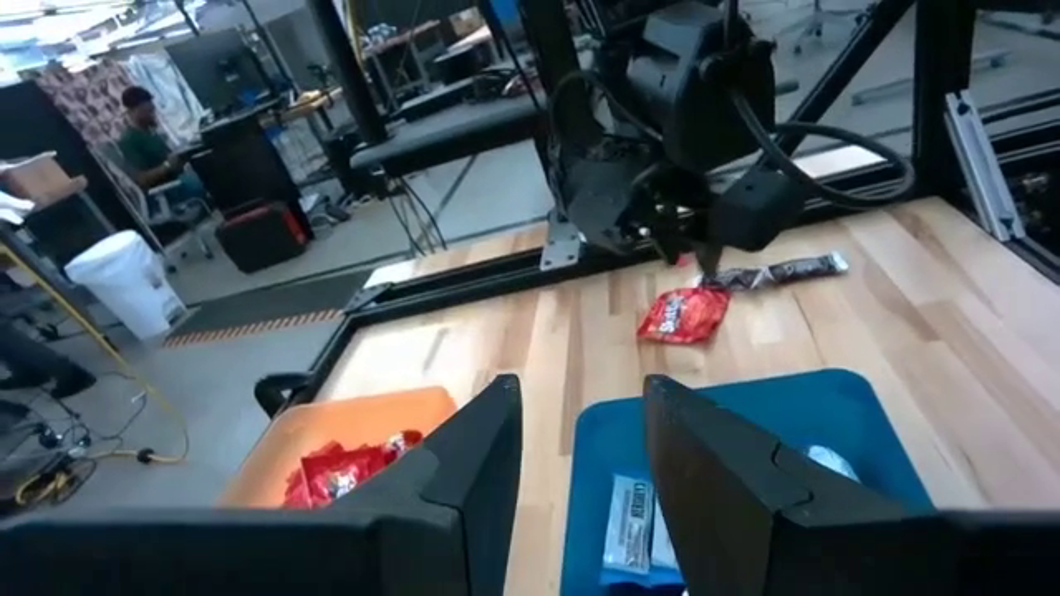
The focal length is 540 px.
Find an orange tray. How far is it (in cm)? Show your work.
Location: (358, 421)
Endpoints: (228, 485), (428, 387)
Apparent span = √((428 − 228)² + (485 − 387)²) = 223 px
Actual span ≈ 18.7 cm
Depth = focal length × actual span ÷ apparent span = 540 × 18.7 ÷ 223 = 45.3 cm
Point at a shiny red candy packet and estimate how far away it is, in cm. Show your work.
Location: (686, 313)
Endpoints: (646, 316), (722, 316)
Apparent span = 722 − 646 = 76 px
Actual span ≈ 7.6 cm
Depth = focal length × actual span ÷ apparent span = 540 × 7.6 ÷ 76 = 54.0 cm
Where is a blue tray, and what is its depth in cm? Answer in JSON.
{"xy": [819, 408], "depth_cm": 34.9}
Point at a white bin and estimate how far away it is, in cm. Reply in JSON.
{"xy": [116, 267], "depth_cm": 332.6}
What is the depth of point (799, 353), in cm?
45.2
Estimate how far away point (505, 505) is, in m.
0.085
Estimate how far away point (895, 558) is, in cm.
4.1
